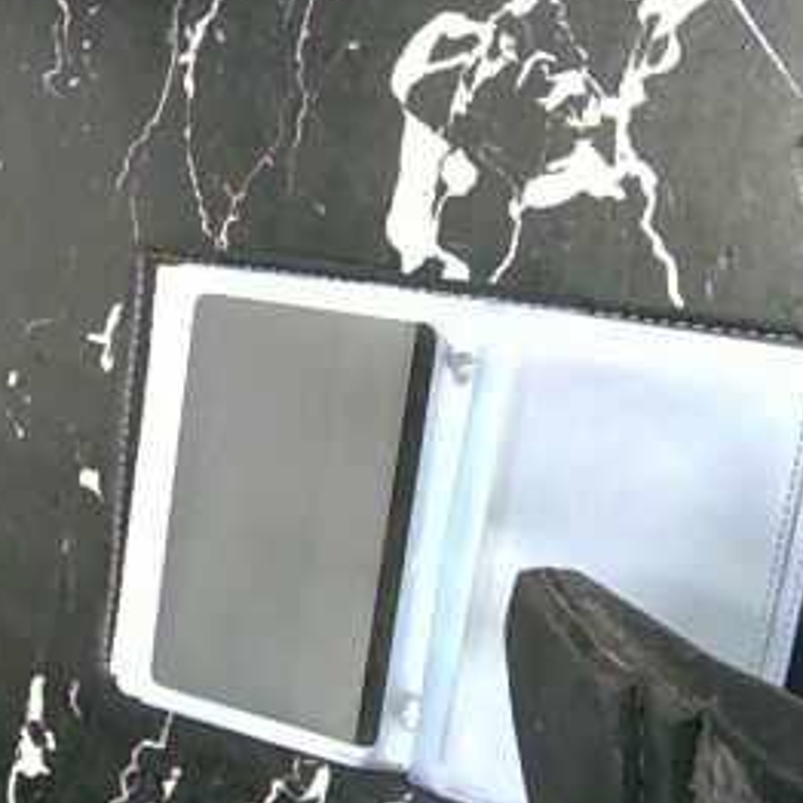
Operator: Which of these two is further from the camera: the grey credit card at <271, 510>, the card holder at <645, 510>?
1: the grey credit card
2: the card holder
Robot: 1: the grey credit card
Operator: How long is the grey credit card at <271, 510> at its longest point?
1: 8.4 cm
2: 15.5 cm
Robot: 1: 8.4 cm
